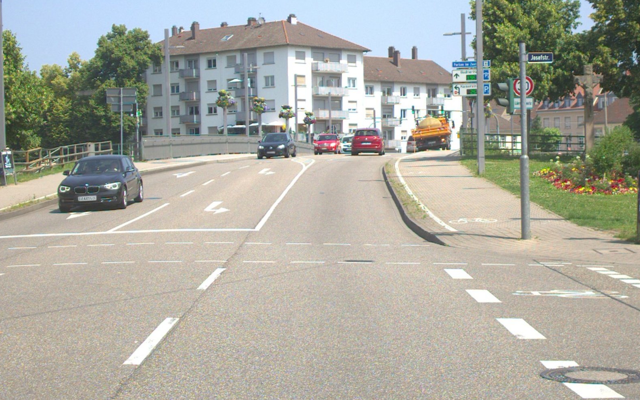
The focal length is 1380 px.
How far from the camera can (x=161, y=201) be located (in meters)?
39.9

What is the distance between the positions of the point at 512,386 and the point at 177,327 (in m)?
4.20

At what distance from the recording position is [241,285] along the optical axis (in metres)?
17.3

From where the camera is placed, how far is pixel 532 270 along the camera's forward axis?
1989cm

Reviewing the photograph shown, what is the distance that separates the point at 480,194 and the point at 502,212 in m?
6.91

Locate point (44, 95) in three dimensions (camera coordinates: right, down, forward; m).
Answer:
(-11.02, -4.16, 55.38)

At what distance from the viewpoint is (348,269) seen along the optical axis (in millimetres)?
19594

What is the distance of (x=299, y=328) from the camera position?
12977 mm

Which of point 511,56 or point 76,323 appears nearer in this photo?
point 76,323

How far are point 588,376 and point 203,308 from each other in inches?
220

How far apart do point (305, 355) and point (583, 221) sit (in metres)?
17.6

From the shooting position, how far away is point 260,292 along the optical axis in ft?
53.3

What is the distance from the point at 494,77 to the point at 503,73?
16.1 inches

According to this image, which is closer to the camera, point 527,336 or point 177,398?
point 177,398

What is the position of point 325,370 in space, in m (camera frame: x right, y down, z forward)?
(0.04, 1.27, 10.36)

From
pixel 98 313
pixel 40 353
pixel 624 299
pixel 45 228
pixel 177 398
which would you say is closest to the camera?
pixel 177 398

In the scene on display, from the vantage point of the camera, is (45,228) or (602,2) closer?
(45,228)

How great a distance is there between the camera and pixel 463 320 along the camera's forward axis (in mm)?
13423

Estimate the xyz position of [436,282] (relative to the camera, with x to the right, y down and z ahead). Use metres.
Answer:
(1.50, 1.06, 17.87)

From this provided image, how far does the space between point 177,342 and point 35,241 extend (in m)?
15.6

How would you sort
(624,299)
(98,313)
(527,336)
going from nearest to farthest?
(527,336) < (98,313) < (624,299)

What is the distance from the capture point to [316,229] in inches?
1127

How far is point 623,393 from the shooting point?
9383 mm
